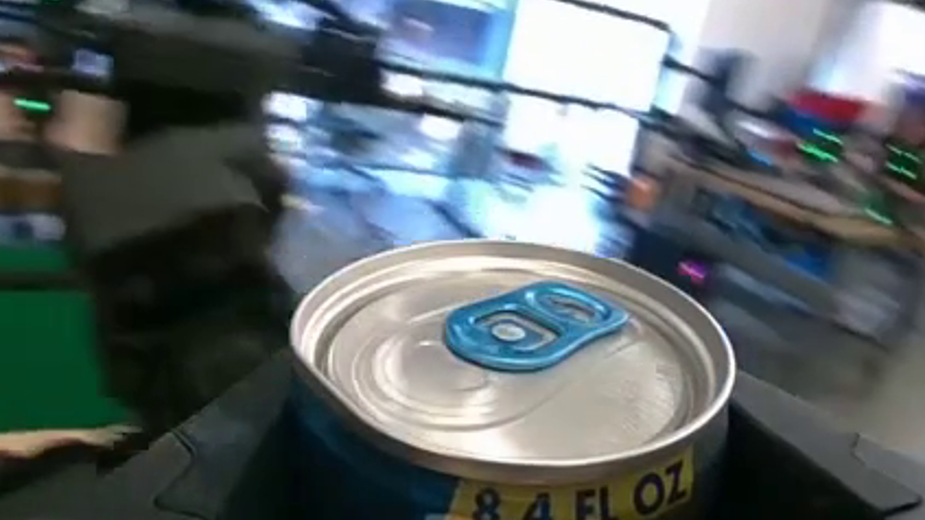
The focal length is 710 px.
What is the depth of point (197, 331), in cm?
22.3
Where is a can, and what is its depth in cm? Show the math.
Location: (512, 394)
Endpoints: (296, 450), (720, 450)
Apparent size = 720 - 296 = 424 px
True size ≈ 4.6 cm
Distance = focal length * true size / apparent size = 710 * 4.6 / 424 = 7.7 cm
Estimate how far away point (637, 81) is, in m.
4.312
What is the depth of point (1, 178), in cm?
130.2
